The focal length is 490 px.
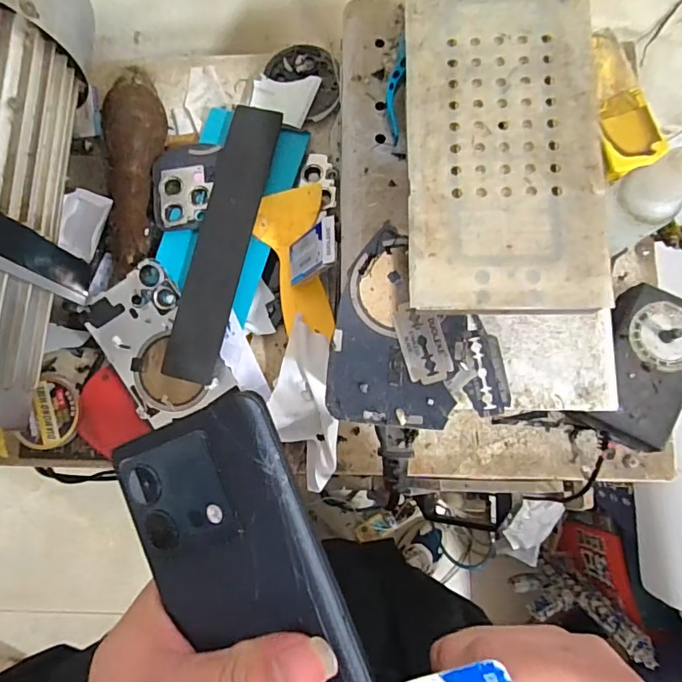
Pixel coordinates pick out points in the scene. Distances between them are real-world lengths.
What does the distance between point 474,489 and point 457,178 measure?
0.794 feet

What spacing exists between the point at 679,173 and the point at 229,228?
0.251 meters

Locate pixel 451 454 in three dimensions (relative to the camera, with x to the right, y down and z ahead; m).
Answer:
(0.070, 0.073, 0.315)

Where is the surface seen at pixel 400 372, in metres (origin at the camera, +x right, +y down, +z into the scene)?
(0.029, 0.016, 0.246)

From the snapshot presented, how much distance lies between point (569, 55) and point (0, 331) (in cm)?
29.8

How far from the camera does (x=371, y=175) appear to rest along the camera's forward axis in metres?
0.267

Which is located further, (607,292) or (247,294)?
(247,294)

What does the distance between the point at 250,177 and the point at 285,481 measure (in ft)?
0.742

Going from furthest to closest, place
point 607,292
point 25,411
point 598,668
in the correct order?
point 25,411 → point 607,292 → point 598,668

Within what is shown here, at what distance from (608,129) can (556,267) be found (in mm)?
183

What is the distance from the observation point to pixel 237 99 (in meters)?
0.365

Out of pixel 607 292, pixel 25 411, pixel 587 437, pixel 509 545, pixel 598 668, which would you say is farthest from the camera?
pixel 509 545

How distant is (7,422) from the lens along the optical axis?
10.07 inches

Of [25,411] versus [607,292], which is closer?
[607,292]

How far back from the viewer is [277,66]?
361 mm

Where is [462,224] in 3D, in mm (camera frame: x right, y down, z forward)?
(50, -48, 205)

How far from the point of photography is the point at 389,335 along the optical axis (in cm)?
25.0

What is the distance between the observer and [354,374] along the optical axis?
246 millimetres

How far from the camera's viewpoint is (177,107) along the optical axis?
365 millimetres

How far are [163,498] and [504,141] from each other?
19.9 centimetres

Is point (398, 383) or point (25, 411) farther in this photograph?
point (25, 411)

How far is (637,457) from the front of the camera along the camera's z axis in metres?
0.312

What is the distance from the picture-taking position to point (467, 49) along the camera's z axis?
8.61 inches
